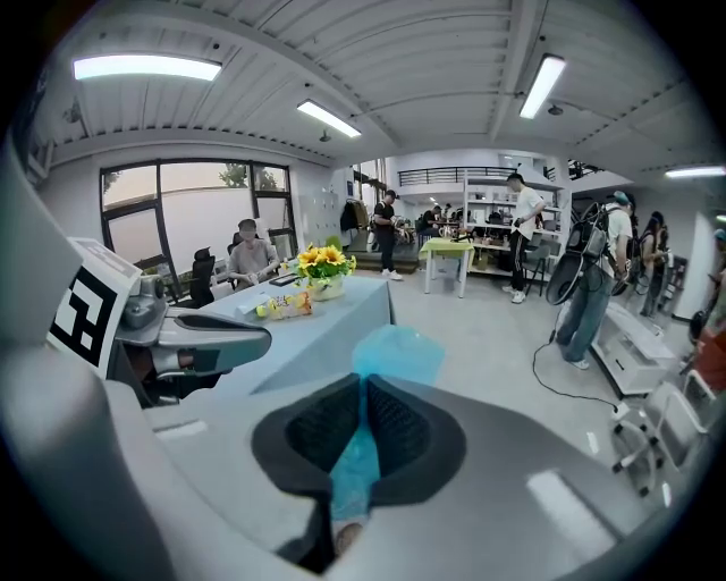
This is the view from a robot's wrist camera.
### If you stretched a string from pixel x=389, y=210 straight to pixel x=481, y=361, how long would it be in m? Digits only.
2.63

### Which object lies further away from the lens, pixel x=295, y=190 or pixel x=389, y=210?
pixel x=295, y=190

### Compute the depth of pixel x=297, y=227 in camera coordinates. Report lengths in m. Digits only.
3.70

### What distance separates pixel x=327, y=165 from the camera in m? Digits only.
3.83

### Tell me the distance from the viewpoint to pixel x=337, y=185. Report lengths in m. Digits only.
4.41

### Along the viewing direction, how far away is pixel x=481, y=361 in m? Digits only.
1.15

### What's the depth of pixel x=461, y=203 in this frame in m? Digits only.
4.63

